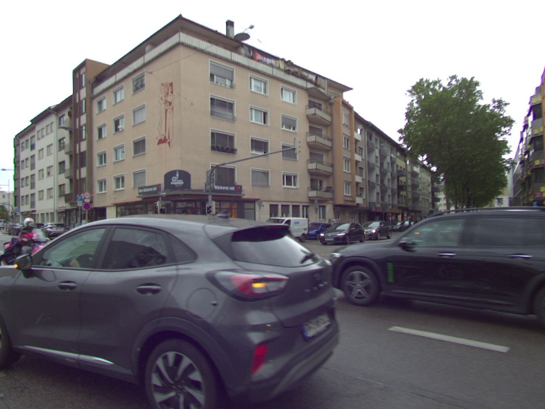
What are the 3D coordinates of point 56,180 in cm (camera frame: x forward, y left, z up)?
(4801, 2839, 301)

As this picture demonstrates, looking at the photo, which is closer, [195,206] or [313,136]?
[195,206]

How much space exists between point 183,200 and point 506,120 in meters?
42.9

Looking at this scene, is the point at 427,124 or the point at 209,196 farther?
the point at 427,124

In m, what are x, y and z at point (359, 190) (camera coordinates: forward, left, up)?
(53.24, -11.63, 1.89)

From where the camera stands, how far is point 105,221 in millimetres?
37818

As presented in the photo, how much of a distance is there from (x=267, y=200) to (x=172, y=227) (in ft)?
32.0

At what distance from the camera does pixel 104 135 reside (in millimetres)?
37996

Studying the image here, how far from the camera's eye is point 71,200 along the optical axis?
45371 millimetres

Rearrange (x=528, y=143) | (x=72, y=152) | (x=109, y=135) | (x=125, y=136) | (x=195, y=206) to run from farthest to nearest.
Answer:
(x=528, y=143), (x=72, y=152), (x=109, y=135), (x=125, y=136), (x=195, y=206)

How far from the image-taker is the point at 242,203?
32.3 meters

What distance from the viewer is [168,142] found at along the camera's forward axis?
29.8 metres

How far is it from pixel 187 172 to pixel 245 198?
21.0 feet

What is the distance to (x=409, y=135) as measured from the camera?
51.7 m

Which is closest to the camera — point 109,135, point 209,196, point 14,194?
point 209,196

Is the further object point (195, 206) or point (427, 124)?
point (427, 124)

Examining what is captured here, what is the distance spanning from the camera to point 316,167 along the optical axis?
4330cm

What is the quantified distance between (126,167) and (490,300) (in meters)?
33.7

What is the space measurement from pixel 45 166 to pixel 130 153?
24942 millimetres

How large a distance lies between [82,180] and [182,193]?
795 inches

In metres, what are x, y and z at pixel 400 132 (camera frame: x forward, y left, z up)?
(52.01, -16.73, 9.11)

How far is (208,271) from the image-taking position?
2.76m

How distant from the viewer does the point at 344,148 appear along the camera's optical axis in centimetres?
4711
